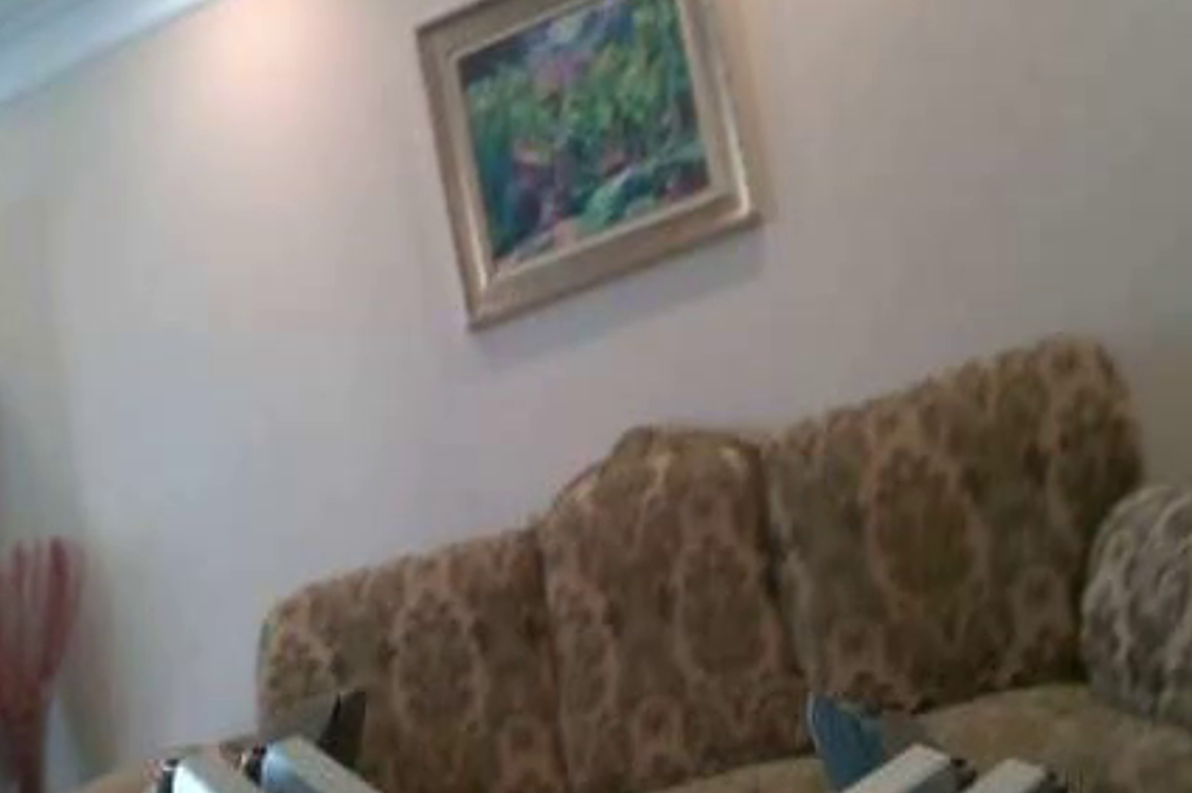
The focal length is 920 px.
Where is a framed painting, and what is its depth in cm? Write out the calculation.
Location: (588, 144)
Edge pixels: (440, 148), (730, 90)
Span in the image = sqrt((730 - 440)^2 + (148 - 90)^2) = 296 px
Actual span ≈ 77.1 cm
Distance = focal length * actual span / span in the image = 920 * 77.1 / 296 = 239.6 cm
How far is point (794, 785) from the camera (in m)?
1.683
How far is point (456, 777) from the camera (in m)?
2.031
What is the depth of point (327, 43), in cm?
259.4
